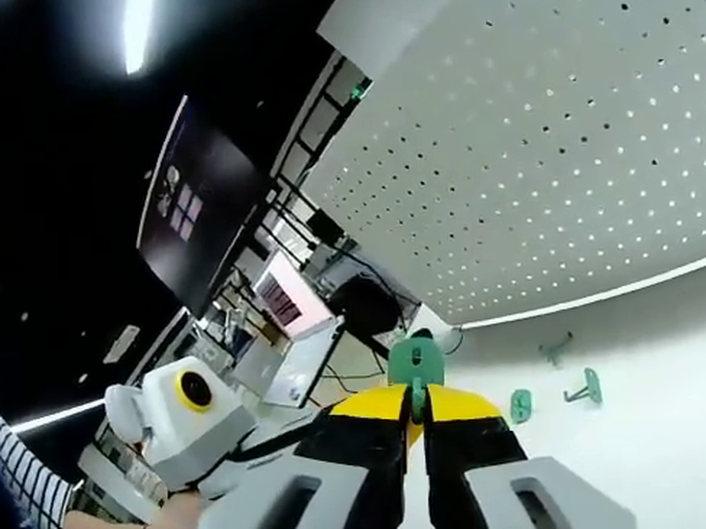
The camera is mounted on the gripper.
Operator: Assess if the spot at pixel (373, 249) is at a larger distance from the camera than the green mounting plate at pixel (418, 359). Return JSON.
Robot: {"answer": true}
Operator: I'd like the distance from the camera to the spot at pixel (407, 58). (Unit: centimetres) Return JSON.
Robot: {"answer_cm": 23.4}
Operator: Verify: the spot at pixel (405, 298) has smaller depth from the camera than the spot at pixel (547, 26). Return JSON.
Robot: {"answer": false}
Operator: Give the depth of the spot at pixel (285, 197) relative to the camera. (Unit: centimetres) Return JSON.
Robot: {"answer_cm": 544.8}
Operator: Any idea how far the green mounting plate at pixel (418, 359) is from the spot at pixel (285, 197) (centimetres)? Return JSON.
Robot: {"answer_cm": 561.2}
